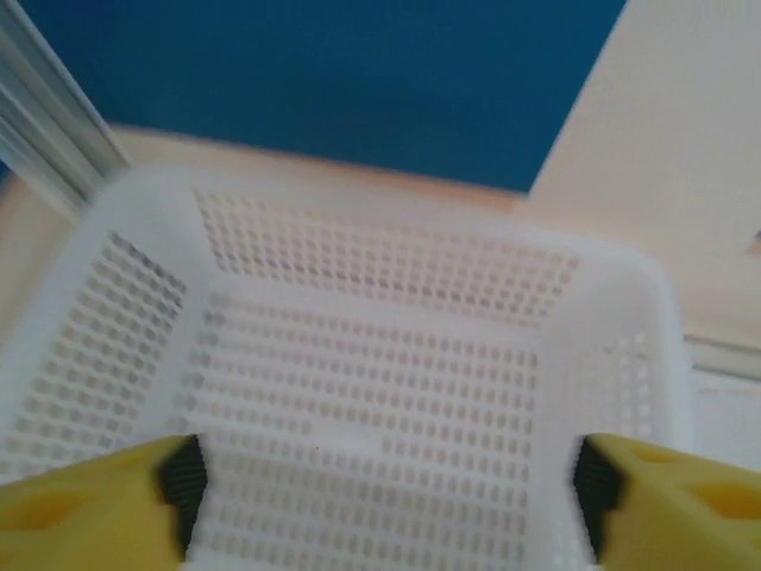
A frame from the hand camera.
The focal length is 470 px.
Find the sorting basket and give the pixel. (357,196)
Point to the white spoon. No white spoon in view.
